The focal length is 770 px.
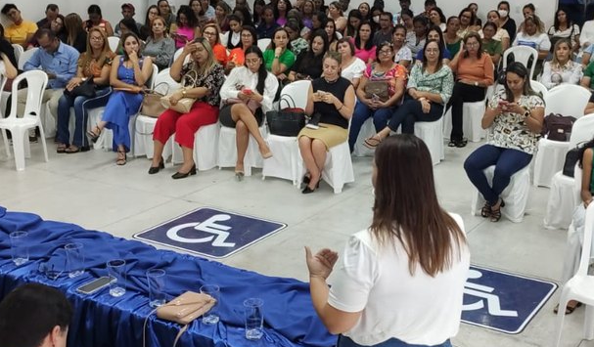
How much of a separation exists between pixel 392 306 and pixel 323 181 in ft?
16.0

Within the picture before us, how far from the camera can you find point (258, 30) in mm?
12442

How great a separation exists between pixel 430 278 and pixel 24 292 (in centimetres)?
113

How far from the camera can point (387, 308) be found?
2200 millimetres

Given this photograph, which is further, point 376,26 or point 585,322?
point 376,26

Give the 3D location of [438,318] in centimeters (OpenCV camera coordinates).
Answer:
(42, 43, 226)

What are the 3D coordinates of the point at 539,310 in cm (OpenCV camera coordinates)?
(144, 81, 450)

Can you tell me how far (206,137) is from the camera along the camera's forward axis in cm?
734

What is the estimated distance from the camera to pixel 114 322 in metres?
2.99

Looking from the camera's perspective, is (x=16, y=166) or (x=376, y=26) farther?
(x=376, y=26)

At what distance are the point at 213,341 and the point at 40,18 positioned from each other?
961 cm

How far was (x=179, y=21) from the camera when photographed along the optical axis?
1052cm

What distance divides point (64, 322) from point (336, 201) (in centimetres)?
447

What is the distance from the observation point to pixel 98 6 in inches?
461

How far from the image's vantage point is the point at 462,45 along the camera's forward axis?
8812 millimetres

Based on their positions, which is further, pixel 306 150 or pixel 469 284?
pixel 306 150

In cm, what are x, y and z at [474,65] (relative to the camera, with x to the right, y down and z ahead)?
(193, -118, 830)

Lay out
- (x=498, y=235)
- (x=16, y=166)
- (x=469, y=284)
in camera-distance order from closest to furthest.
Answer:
(x=469, y=284) → (x=498, y=235) → (x=16, y=166)

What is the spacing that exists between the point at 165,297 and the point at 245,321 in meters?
0.39

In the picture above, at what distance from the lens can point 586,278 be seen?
12.8 feet

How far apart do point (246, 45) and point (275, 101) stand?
23.8 inches

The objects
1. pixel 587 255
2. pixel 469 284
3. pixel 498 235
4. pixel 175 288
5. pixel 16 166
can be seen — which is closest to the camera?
pixel 175 288

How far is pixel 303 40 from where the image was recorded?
8.98m
